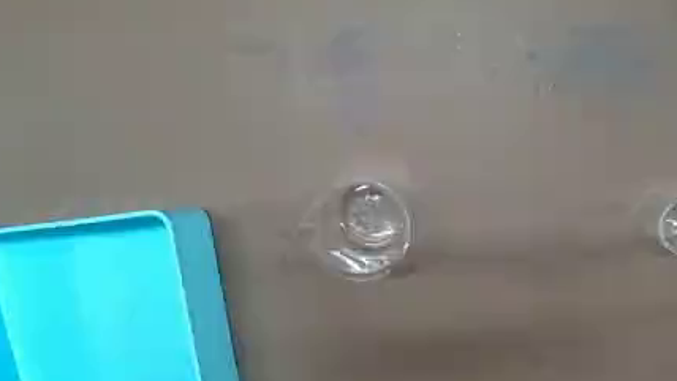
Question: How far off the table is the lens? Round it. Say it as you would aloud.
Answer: Fifty-five centimetres.

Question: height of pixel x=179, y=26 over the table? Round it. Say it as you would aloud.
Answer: Zero centimetres.

